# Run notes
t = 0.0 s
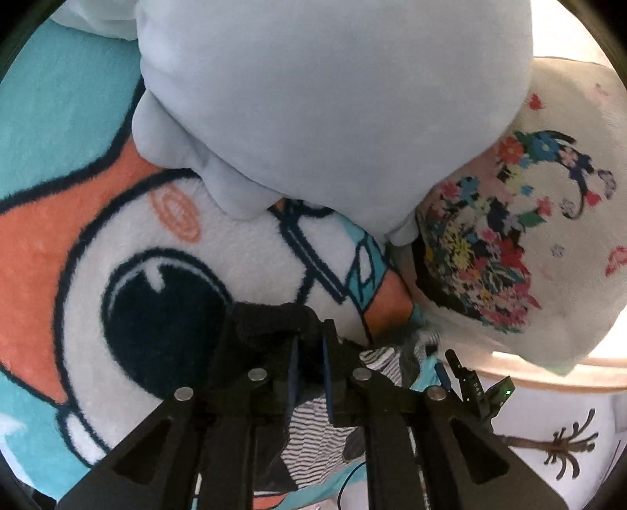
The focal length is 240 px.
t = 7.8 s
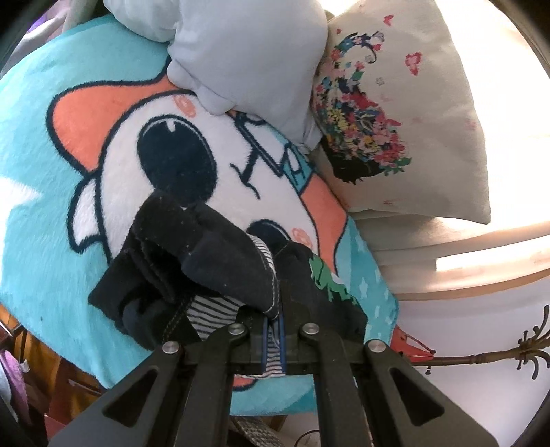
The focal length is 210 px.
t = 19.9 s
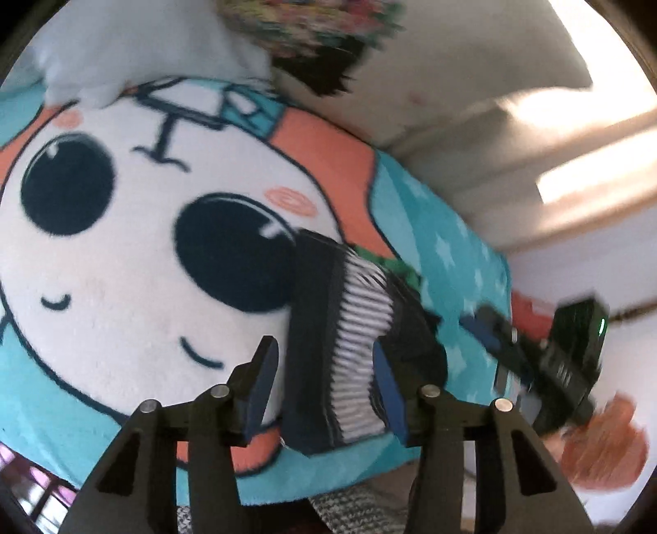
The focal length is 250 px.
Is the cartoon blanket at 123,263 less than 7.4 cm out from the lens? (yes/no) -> no
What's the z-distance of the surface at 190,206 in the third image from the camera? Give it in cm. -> 16.3
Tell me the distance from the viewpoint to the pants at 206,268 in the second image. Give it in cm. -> 8.3
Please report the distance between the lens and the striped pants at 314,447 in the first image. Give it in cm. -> 16.3
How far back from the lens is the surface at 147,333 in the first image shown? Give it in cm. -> 10.6
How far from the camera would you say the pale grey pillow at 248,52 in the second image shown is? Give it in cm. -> 16.0
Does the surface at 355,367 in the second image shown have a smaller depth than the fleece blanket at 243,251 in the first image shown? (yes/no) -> yes
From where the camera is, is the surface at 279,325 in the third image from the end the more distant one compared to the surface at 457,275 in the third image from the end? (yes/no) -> no
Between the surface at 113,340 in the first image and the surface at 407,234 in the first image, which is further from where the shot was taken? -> surface at 407,234 in the first image
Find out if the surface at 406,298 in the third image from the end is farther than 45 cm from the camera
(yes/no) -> no
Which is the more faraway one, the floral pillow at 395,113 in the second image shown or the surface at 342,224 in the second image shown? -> surface at 342,224 in the second image shown
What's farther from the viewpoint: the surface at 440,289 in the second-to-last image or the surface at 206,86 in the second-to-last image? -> surface at 440,289 in the second-to-last image
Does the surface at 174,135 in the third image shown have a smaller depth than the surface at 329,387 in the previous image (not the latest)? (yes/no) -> no
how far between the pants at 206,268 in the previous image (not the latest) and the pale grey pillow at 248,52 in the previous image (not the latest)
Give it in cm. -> 21.6
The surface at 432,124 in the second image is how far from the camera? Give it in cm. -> 16.3
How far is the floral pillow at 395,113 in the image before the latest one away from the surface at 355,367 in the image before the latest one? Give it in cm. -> 24.2
